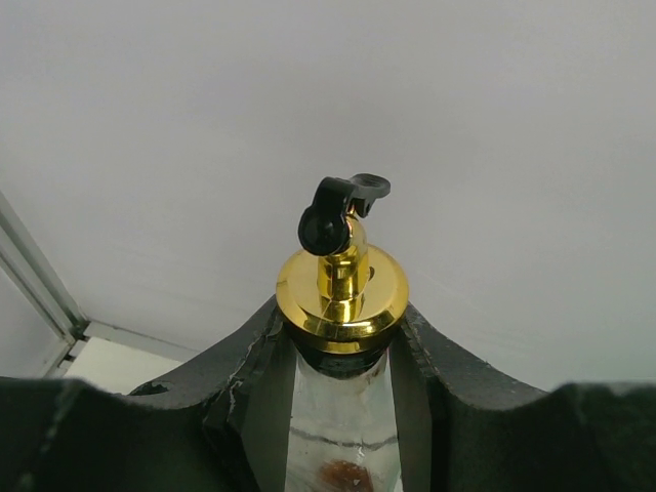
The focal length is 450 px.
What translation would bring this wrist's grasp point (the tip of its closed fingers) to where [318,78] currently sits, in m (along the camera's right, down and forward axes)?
(-0.011, -0.117, 0.110)

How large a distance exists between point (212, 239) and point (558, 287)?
0.937 ft

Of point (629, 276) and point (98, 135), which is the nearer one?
point (629, 276)

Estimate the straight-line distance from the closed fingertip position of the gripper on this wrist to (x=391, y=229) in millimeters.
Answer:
186

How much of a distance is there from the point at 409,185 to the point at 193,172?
0.540 ft

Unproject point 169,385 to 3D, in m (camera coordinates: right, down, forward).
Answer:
(-0.026, 0.023, 0.074)

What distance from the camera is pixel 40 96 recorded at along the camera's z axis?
33.0cm

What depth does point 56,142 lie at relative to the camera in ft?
1.187

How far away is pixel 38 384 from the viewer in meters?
0.034

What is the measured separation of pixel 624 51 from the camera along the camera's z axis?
20.5 cm

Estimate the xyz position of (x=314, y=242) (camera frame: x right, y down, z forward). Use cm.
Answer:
(-0.3, -0.1, 9.8)

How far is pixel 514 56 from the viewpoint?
221 millimetres

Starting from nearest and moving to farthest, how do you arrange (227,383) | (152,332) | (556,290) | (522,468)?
(522,468) → (227,383) → (556,290) → (152,332)

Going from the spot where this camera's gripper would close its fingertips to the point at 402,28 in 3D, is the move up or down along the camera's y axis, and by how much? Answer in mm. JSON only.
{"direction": "up", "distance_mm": 131}

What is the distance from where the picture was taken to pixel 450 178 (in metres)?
0.283

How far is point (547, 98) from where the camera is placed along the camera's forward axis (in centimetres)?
23.1

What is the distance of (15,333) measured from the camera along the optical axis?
1.733 feet

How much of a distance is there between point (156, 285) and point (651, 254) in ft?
1.462

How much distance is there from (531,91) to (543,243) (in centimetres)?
11.3

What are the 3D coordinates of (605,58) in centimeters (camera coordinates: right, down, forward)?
(13.6, -9.1, 21.0)

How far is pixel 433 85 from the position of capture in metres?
0.243

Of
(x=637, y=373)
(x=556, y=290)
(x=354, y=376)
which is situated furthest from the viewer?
(x=637, y=373)

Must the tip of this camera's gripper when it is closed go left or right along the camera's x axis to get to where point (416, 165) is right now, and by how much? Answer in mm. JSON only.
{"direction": "right", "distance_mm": 52}

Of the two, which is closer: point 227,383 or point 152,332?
point 227,383

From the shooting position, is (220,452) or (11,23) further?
(11,23)

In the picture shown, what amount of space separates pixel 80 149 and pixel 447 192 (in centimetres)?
28.6

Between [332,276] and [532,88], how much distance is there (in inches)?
7.26
